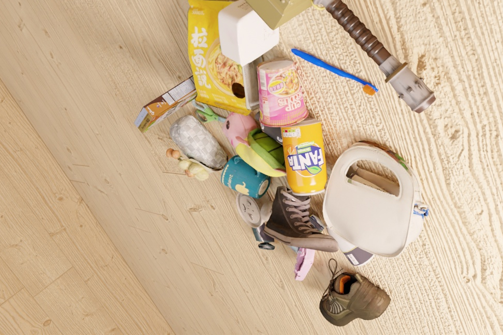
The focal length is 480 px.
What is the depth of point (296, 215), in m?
0.991
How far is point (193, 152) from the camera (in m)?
1.200
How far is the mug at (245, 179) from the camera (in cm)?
117.7
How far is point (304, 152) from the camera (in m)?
0.898
